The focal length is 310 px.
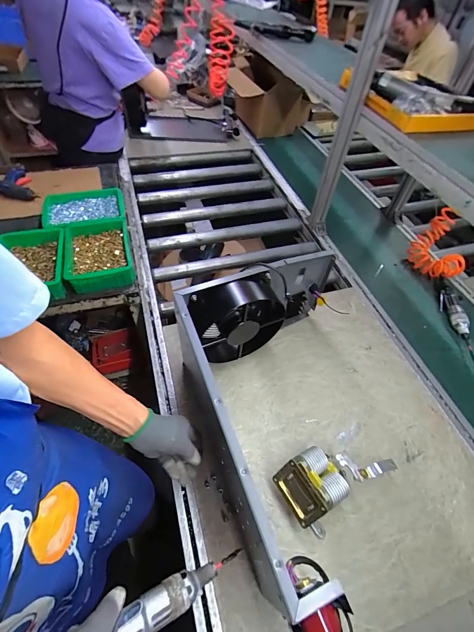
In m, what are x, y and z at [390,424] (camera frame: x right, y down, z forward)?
(0.349, 0.247, 0.701)

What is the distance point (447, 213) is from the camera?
3.136 feet

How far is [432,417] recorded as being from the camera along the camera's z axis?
71.4 centimetres

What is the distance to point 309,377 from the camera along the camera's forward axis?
0.771 m

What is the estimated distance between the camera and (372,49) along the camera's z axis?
0.713m

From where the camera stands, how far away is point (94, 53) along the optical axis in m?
1.003

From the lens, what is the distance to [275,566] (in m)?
0.340

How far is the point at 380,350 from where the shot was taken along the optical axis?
82.0 cm

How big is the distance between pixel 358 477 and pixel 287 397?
0.730 ft

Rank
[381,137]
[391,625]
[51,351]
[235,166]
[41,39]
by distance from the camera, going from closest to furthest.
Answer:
[51,351]
[391,625]
[381,137]
[41,39]
[235,166]

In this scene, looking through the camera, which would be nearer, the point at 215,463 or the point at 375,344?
the point at 215,463

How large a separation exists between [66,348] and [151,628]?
368 mm

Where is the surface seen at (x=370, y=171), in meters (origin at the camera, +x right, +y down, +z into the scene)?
(0.616, -0.665, 1.422)

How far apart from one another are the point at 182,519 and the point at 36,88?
7.492ft

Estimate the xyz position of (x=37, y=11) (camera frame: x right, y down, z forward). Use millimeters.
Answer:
(-632, -967, 980)

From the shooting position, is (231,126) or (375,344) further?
(231,126)

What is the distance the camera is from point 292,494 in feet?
1.833

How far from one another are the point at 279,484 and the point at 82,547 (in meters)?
0.327

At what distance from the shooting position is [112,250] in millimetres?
942

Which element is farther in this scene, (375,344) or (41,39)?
(41,39)

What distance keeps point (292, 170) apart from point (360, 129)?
60.9cm

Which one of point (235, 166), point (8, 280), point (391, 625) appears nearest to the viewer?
point (8, 280)

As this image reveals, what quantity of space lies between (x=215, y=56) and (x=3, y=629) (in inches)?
80.38
